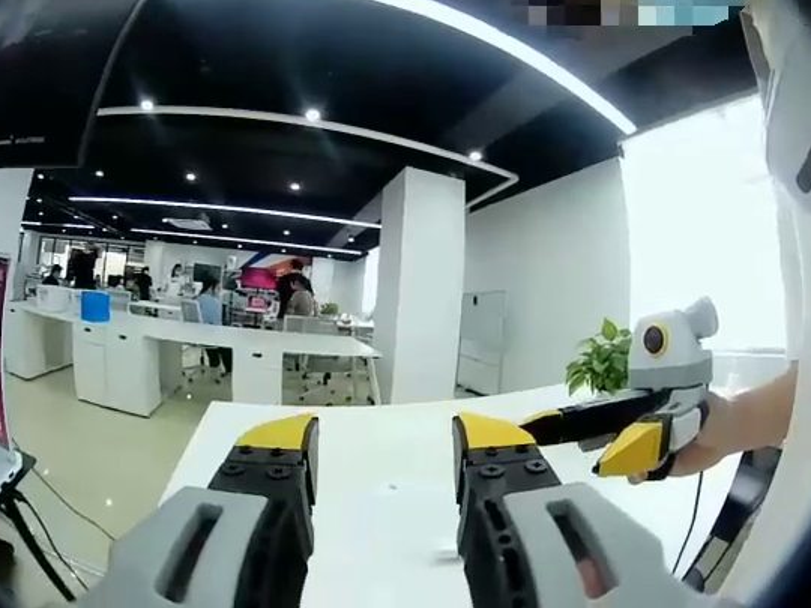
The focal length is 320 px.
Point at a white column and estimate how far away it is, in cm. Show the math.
Position in the image: (424, 215)
Edge pixels: (379, 284), (462, 290)
Apparent span = √((462 - 379)² + (290 - 284)²) = 83 px
Actual span ≈ 82.2 cm
Distance from the camera = focal length · actual span / apparent span = 320 · 82.2 / 83 = 316.9 cm
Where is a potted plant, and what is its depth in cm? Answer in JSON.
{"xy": [598, 368], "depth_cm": 86.2}
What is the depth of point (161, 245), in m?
4.967
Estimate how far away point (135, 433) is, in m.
1.584
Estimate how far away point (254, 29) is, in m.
1.582
